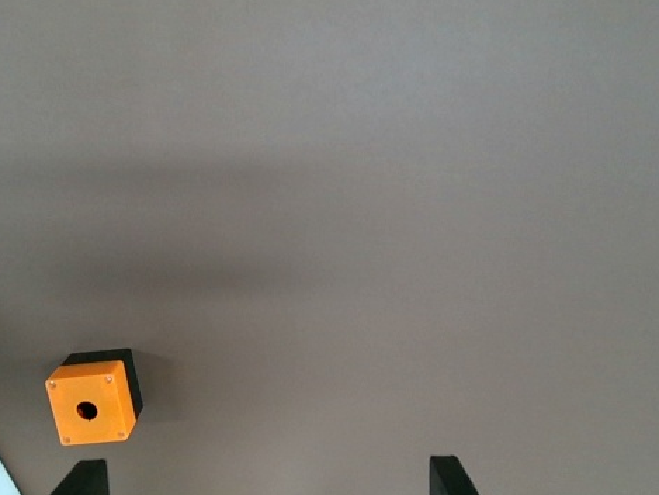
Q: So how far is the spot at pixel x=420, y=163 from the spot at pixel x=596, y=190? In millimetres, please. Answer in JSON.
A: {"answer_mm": 186}
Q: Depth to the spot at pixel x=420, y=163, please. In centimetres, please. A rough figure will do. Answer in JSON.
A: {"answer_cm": 56}
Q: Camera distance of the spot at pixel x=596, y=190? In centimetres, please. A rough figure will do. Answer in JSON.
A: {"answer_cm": 58}
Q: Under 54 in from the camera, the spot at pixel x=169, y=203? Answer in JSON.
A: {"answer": true}
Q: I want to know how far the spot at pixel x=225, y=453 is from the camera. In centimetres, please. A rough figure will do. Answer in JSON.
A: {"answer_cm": 63}
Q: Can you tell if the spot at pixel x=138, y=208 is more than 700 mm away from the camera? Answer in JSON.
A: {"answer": false}
